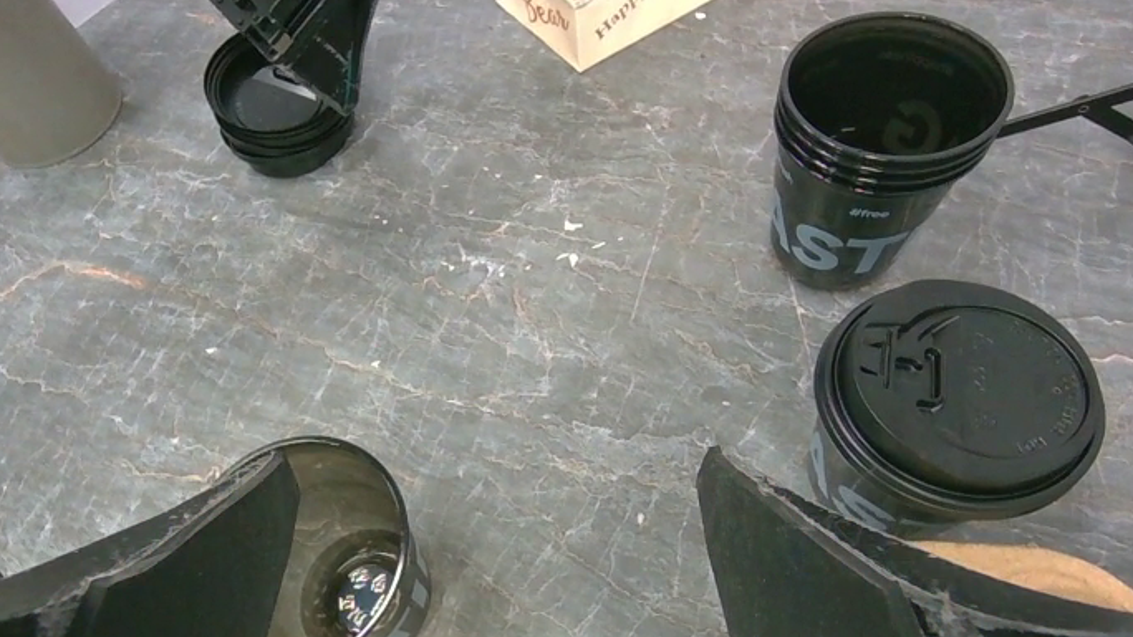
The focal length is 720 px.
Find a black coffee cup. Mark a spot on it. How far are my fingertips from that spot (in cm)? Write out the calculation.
Where the fingertips would meet: at (495, 470), depth: about 15.0 cm
Black coffee cup: at (895, 105), depth: about 34.0 cm
Ahead = object depth - fingertip depth = 34.0 - 15.0 = 19.0 cm
Right of the fingertips: about 18.9 cm
Down from the fingertips: about -15.3 cm
Straight-line distance = sqrt(ahead^2 + right^2 + down^2) = sqrt(19.0^2 + 18.9^2 + (-15.3)^2) = 30.9 cm
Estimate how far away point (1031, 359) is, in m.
0.242
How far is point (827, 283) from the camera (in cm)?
37.4
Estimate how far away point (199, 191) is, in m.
0.494
